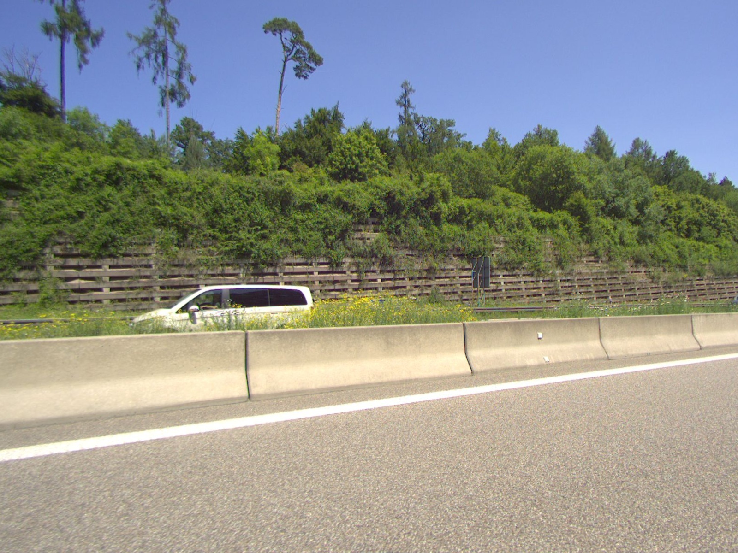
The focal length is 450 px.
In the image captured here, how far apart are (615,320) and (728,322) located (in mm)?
4923

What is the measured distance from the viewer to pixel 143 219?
26.6 metres

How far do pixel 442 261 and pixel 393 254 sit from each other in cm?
447

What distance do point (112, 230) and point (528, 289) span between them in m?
31.7

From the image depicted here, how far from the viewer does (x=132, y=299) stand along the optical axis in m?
25.5

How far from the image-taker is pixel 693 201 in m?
64.0

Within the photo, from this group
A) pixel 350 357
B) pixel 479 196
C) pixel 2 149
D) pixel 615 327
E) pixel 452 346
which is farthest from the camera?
pixel 479 196

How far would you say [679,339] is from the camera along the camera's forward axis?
33.4ft

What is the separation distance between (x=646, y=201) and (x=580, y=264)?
2248 centimetres

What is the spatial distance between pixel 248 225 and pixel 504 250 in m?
22.3

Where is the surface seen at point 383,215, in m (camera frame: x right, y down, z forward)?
(1.11, -4.35, 34.07)

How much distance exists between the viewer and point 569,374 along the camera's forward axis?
696cm

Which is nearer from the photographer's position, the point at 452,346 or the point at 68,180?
the point at 452,346

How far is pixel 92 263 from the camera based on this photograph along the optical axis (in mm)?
25305

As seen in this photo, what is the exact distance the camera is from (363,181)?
34560 millimetres

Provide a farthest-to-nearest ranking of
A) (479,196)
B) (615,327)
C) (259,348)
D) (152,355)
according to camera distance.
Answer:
1. (479,196)
2. (615,327)
3. (259,348)
4. (152,355)

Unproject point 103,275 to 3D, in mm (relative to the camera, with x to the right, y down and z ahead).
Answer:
(-14223, -34, 25149)

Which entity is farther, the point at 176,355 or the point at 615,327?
the point at 615,327

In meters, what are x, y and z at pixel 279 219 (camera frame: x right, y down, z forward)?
(-5.88, -3.64, 30.52)

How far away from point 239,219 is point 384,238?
401 inches

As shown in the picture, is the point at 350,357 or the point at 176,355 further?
the point at 350,357

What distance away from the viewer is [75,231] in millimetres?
24733

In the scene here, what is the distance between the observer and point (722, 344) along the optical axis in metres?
10.5
